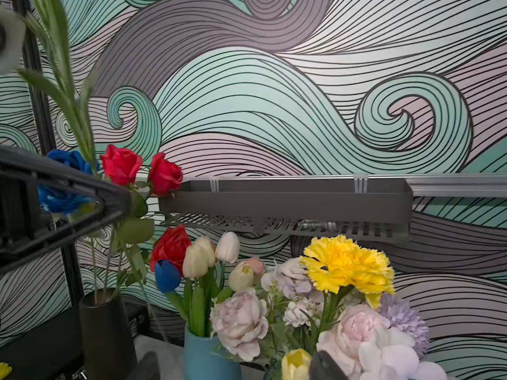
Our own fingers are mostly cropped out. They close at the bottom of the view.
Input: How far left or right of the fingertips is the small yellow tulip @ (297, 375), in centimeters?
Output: The lateral offset of the small yellow tulip @ (297, 375) from the gripper fingertips is 5.0 centimeters to the right.
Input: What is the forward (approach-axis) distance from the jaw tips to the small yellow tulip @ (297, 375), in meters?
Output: The axial distance from the jaws to the small yellow tulip @ (297, 375) is 0.076 meters.
